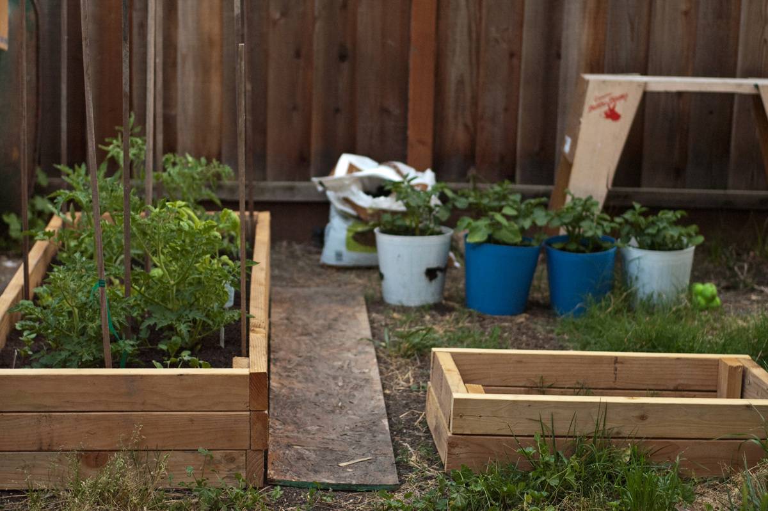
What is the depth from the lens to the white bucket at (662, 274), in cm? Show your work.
Edges: (621, 254), (694, 254)
True size parallel to the image plane: about 31.2 cm
Size in pixels = 694 - 621 = 73 px
Focal length: about 930 px
Distance = focal length * true size / size in pixels = 930 * 31.2 / 73 = 397.5 cm
